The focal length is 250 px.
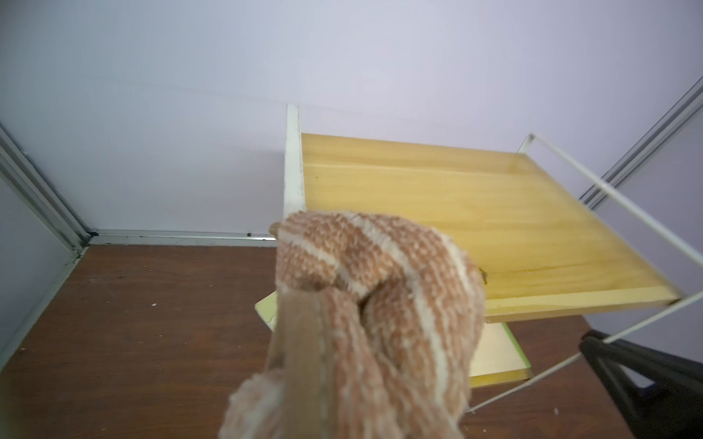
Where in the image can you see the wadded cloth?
(374, 304)

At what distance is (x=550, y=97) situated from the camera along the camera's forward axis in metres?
0.481

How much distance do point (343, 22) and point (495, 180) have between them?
301 millimetres

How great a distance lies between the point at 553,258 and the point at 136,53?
54.6 cm

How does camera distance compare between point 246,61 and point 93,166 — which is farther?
point 93,166

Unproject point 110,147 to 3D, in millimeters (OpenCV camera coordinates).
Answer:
(-412, -115, 422)

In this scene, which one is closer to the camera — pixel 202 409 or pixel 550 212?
pixel 550 212

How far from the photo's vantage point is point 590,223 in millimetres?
233

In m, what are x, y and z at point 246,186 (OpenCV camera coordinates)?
(-0.220, -0.065, 0.522)

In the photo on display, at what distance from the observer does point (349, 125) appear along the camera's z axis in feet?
1.531

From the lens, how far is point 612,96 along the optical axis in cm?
49.6

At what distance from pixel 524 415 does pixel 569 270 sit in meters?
0.394

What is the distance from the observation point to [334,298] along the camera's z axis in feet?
0.208

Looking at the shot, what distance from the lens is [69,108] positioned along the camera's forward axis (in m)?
0.377

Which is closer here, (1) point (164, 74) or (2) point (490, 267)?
(2) point (490, 267)

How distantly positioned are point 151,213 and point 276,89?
1.230 ft

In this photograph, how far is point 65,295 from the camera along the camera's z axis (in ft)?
1.421

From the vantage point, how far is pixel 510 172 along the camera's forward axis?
10.96 inches
